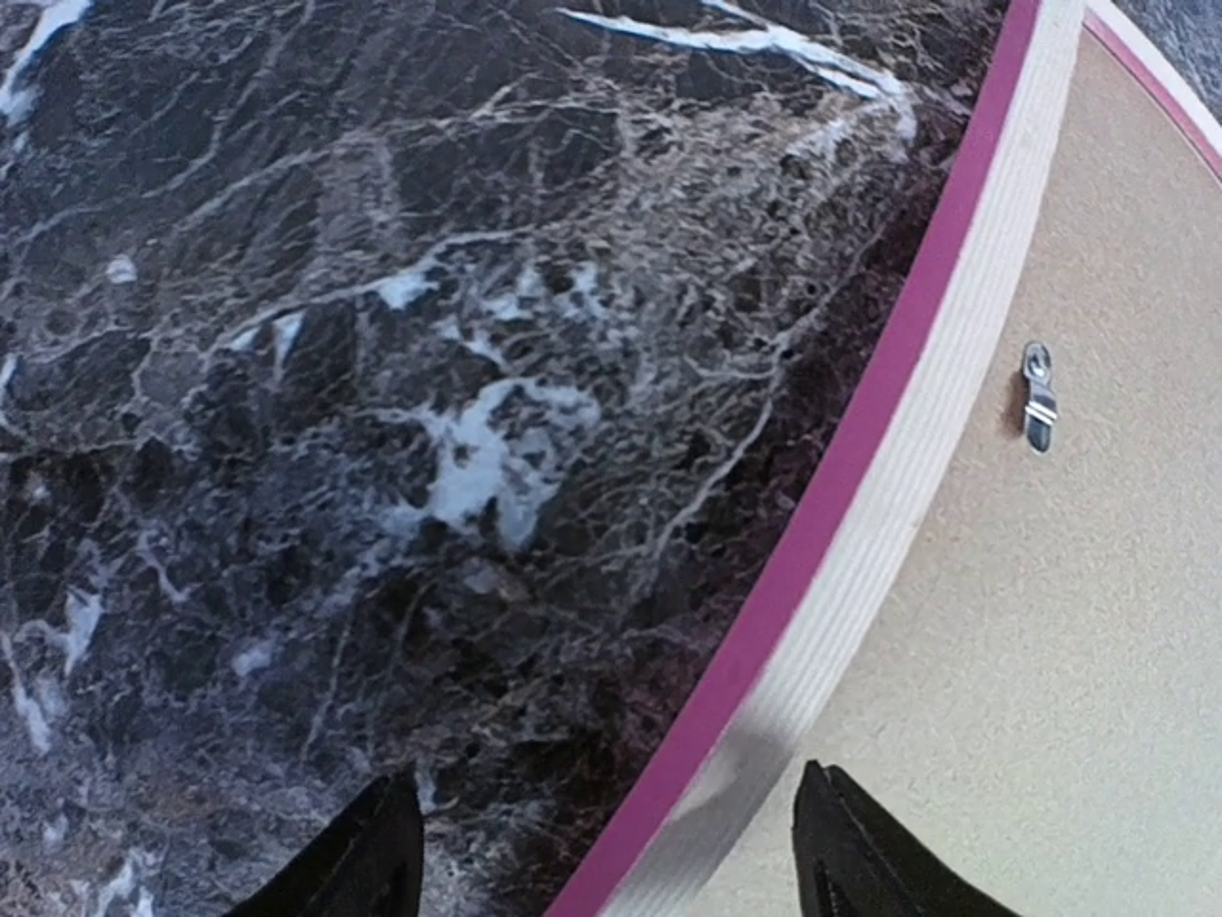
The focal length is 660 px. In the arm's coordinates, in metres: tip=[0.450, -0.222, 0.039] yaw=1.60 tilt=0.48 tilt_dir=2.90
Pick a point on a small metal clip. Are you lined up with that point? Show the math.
Small metal clip: at (1037, 362)
Where the gripper would land: (593, 759)
Gap right in the image ≈ 0.098 m
Gap up in the image ≈ 0.075 m
Image right, in the arm's axes = (cos(yaw), sin(yaw)) = (cos(1.60), sin(1.60)) = (-0.029, 1.000)
Image up, in the arm's axes = (-sin(yaw), cos(yaw)) = (-1.000, -0.029)
Move = gap right * image right + gap up * image up = 0.098 * (-0.029, 1.000) + 0.075 * (-1.000, -0.029) = (-0.078, 0.096) m
New position = tip + move = (0.450, -0.222) + (-0.078, 0.096) = (0.372, -0.126) m
Distance to move = sqrt((-0.078)^2 + 0.096^2) = 0.124 m
Lined up (within 0.02 m)? 0.124 >= 0.02, so no
